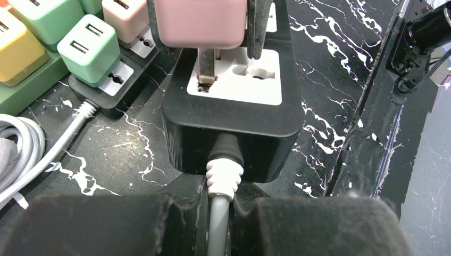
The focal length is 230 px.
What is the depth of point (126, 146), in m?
0.235
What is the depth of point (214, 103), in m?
0.085
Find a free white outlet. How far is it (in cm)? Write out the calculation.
Position in the image: (121, 74)
Opposite edges: (106, 92), (127, 65)
Apparent span = √((127 - 106)² + (92 - 65)²) = 34 px
Actual span ≈ 3.3 cm
Distance from the camera = focal length · actual span / apparent span = 230 · 3.3 / 34 = 22.3 cm
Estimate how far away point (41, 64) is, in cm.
19.4
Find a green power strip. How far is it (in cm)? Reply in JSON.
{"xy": [19, 95], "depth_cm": 19.5}
